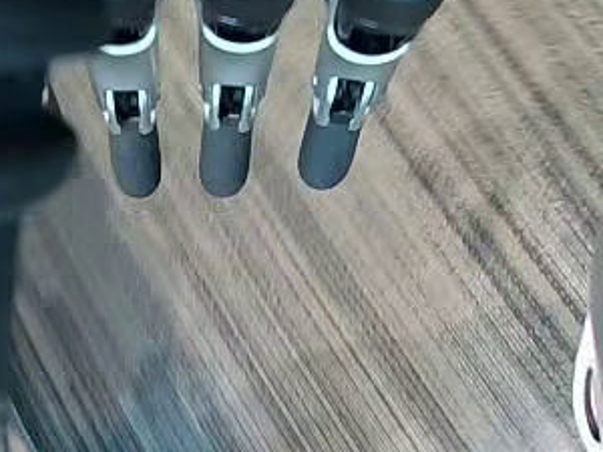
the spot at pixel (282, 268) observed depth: 0.631 metres
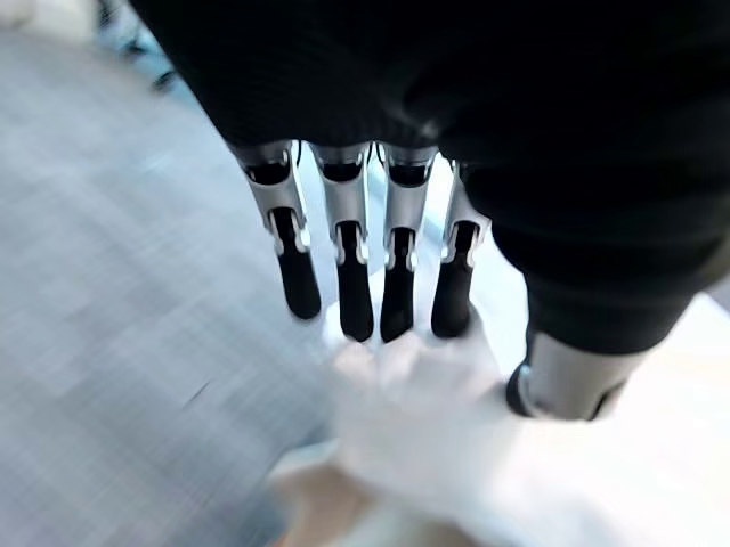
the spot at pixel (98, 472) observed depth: 0.454 metres
